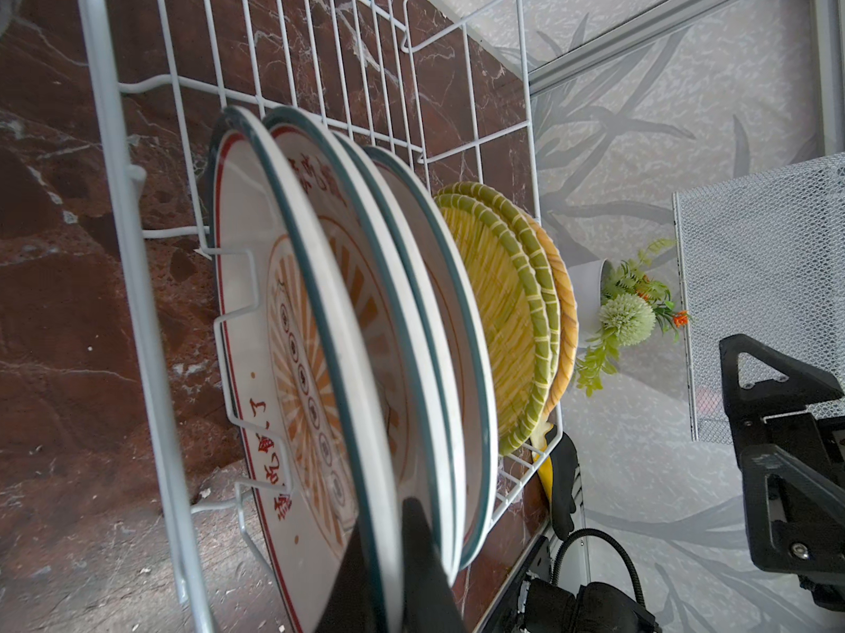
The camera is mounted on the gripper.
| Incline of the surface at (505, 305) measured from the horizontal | 83 degrees |
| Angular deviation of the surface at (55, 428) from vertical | 90 degrees |
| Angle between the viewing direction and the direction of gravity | 52 degrees |
